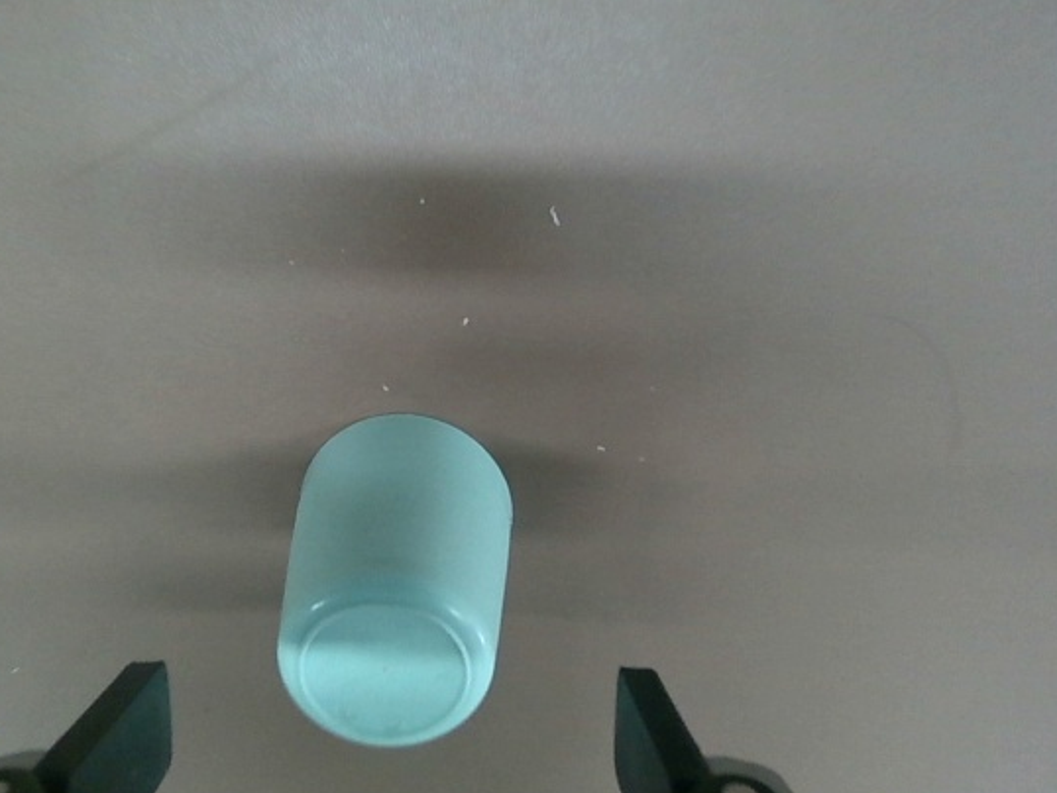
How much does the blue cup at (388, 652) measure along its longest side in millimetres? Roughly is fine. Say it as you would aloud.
one hundred millimetres
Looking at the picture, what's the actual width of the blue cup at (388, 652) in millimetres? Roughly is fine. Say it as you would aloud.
sixty millimetres
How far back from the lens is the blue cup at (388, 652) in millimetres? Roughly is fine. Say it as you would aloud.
one hundred eighty-seven millimetres
